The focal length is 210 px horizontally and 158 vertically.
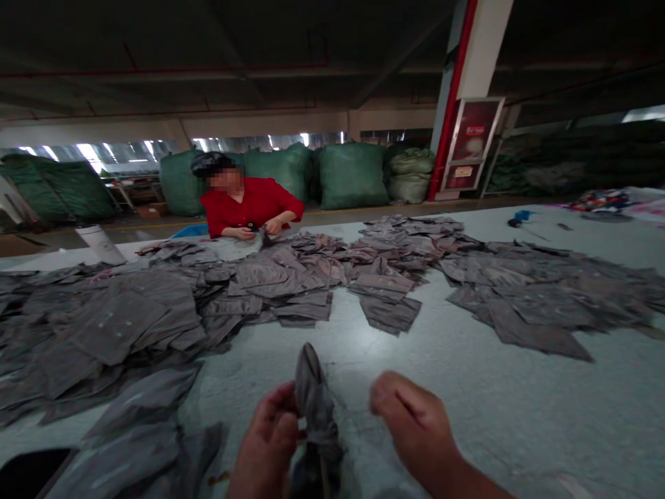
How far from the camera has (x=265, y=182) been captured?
45.15 inches

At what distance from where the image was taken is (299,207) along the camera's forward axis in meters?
1.189

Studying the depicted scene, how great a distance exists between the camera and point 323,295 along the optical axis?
1.888 feet

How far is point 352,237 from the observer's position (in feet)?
3.358

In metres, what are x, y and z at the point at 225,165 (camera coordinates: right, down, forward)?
(-0.538, -0.559, 1.026)

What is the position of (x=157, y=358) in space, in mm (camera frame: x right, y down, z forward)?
(-326, 269, 395)

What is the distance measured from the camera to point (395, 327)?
1.569ft

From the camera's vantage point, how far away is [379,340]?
1.468ft

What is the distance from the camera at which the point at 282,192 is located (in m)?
1.195

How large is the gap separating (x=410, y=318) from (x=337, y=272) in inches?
10.10

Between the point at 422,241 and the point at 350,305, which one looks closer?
the point at 350,305

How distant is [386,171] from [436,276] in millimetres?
7056

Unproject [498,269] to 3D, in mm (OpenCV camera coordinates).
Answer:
(487, 77, 642)

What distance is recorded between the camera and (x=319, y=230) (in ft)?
3.750

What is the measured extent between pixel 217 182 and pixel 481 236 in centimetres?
127.1

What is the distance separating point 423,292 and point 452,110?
476.6cm

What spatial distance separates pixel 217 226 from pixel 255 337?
34.06 inches

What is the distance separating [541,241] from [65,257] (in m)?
1.960

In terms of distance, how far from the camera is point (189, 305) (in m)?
0.429
